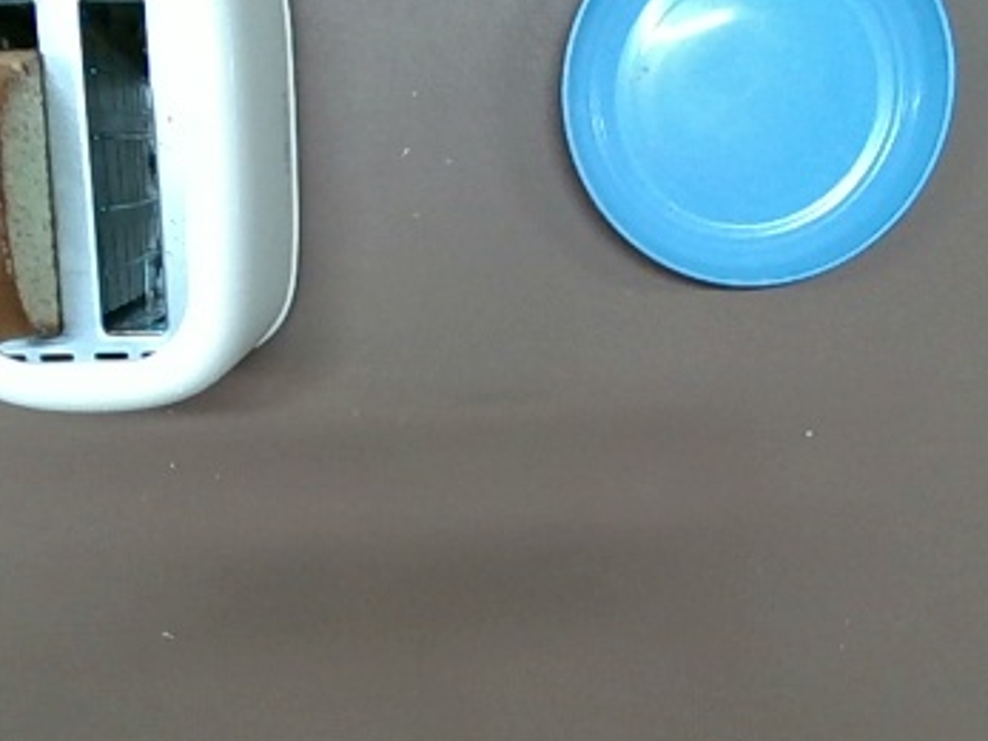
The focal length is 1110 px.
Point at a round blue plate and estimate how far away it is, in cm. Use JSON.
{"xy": [761, 47], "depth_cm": 56.5}
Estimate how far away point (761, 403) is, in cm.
60.9
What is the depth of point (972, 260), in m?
0.60
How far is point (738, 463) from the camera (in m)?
0.62
